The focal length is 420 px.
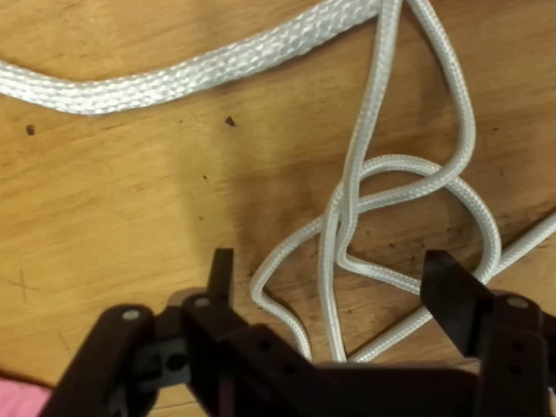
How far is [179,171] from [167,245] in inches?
1.51

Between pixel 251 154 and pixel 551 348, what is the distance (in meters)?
0.126

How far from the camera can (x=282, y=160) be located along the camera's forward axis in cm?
18.8

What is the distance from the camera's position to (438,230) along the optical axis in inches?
7.67

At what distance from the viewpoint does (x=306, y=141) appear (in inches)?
7.27

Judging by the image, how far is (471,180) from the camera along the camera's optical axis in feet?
0.612

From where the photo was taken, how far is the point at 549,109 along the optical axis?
17.6cm

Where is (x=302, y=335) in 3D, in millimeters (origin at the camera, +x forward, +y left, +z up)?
(211, -12, -63)

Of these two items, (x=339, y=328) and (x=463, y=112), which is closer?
(x=463, y=112)

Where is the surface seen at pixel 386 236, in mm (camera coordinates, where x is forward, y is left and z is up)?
(197, -49, -13)

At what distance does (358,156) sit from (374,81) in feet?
0.099

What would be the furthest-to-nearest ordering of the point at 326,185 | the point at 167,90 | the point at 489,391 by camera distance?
1. the point at 326,185
2. the point at 167,90
3. the point at 489,391

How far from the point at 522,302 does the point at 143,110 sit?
0.157 metres

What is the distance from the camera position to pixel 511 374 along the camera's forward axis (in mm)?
87

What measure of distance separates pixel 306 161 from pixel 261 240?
1.71 inches

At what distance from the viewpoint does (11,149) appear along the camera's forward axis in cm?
19.2

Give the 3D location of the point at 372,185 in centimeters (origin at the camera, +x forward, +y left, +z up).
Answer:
(18.9, -4.1, 1.0)

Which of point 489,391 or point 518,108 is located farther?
point 518,108

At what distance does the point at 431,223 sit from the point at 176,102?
125 mm

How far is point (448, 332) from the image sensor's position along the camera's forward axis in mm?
147

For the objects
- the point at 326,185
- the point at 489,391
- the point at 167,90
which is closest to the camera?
the point at 489,391

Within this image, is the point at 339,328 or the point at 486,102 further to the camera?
the point at 339,328

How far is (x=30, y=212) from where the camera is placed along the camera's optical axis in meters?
0.202
